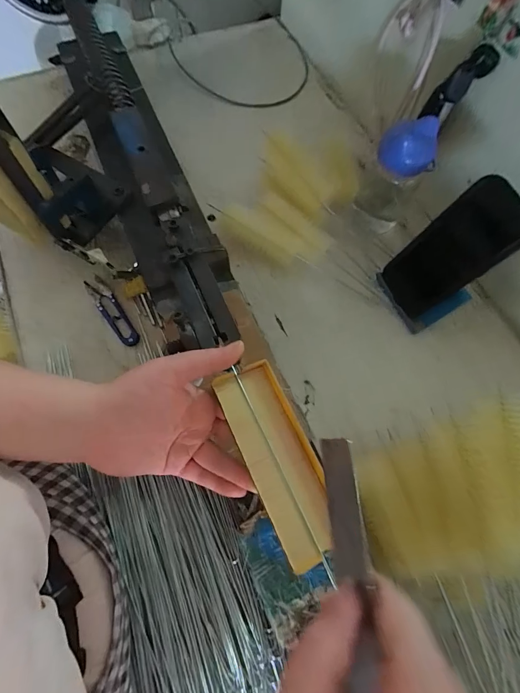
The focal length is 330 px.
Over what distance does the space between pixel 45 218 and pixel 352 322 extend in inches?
14.96

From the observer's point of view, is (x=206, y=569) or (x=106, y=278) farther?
(x=106, y=278)

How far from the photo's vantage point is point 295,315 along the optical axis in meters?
0.441

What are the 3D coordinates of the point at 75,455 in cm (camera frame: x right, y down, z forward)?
(-12.9, 7.6, 22.6)

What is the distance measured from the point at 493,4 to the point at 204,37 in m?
0.558

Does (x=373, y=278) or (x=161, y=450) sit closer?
(x=161, y=450)

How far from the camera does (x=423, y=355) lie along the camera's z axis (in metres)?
0.415

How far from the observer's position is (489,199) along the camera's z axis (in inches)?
12.52

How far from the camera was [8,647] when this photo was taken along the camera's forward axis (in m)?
0.157

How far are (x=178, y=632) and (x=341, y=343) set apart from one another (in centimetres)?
35.3

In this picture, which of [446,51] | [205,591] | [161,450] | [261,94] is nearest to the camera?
[161,450]

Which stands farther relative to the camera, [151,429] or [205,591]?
[205,591]

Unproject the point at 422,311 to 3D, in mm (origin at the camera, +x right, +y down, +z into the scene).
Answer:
(206, -44, 413)

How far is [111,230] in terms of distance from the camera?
47.9 centimetres

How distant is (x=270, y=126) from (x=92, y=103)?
305mm

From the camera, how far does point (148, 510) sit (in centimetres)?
34.8

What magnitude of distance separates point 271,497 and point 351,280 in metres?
0.316

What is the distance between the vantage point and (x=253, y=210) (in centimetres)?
44.2

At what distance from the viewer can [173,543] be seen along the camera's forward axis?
1.111ft

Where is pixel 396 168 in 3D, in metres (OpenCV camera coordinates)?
(0.162, -0.210, 0.385)

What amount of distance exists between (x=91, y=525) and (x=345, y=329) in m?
0.355

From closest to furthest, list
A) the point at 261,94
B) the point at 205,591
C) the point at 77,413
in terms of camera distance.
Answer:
the point at 77,413 → the point at 205,591 → the point at 261,94

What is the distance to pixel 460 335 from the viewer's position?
410 millimetres
